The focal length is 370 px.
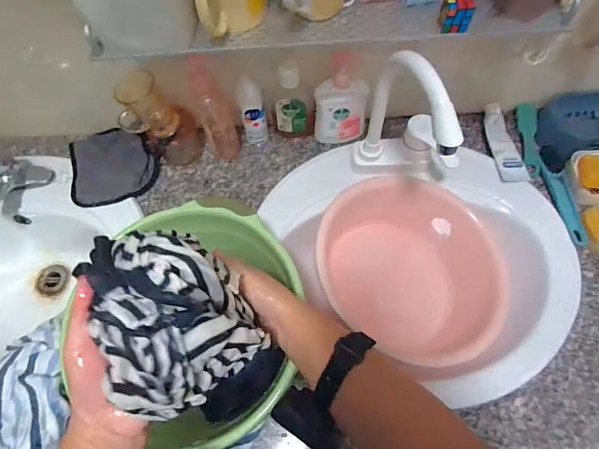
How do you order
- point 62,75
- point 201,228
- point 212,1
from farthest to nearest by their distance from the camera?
point 62,75, point 201,228, point 212,1

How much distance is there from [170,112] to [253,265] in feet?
1.046

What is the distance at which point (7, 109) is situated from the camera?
777 mm

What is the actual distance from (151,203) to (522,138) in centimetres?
71.4

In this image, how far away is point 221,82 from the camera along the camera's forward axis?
597 millimetres

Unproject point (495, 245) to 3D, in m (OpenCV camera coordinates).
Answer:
(0.332, 0.035, 0.627)

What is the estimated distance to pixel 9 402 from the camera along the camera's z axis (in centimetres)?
47.0

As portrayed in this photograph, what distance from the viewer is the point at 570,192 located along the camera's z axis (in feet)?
2.109

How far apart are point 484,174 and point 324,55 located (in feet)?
1.188

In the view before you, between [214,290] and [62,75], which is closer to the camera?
[214,290]

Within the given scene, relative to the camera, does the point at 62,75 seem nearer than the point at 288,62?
No

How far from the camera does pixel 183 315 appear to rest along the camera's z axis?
286 mm

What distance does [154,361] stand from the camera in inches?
10.64

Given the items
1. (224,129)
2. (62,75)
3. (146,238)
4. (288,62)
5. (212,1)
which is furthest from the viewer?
(62,75)

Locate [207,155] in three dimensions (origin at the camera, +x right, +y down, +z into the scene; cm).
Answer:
(-18.2, -13.7, 72.5)

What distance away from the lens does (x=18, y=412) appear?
45.9 centimetres

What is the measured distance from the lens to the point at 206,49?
0.460m

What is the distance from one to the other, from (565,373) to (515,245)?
20.1 centimetres

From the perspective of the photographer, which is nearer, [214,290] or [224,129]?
[214,290]

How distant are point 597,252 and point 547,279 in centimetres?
10.2

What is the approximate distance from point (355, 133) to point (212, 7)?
34.9 centimetres

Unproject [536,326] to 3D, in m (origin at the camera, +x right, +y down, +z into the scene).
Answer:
(0.366, 0.157, 0.570)

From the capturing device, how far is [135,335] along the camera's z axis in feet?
0.895
